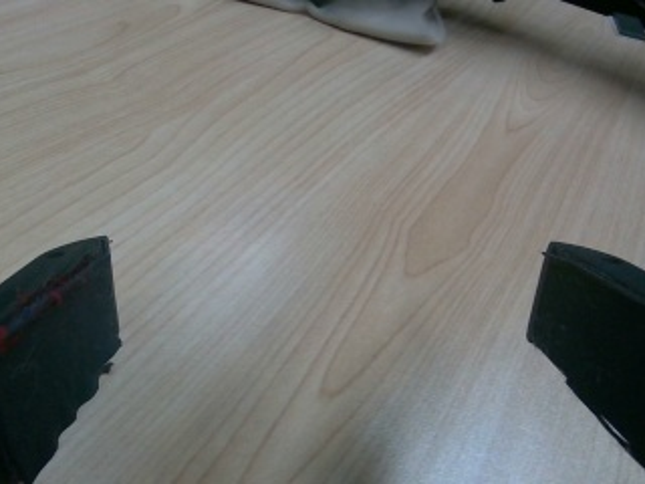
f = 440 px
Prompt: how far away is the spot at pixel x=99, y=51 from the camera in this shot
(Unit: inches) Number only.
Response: 9.3

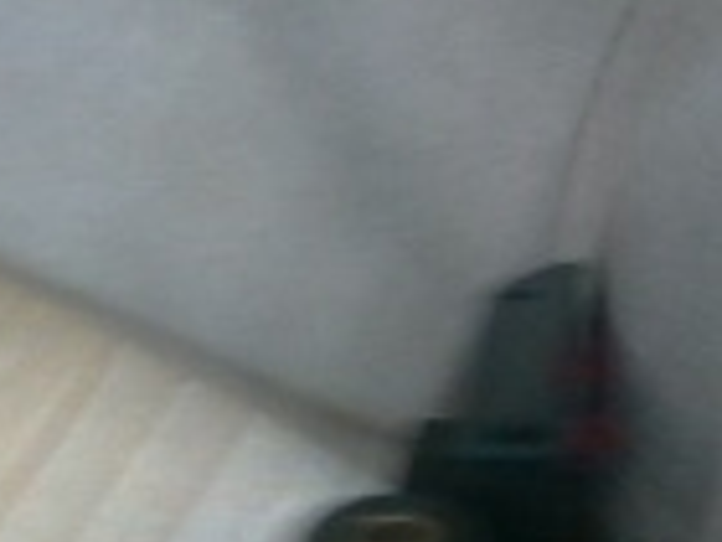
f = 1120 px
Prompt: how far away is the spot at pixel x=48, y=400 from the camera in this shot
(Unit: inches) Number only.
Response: 5.4

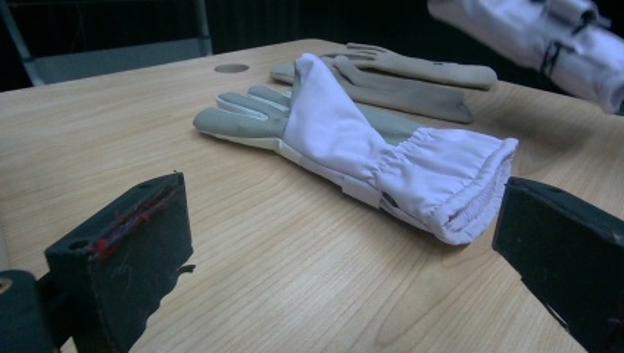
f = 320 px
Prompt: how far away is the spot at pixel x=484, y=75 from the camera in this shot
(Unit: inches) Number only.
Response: 16.4

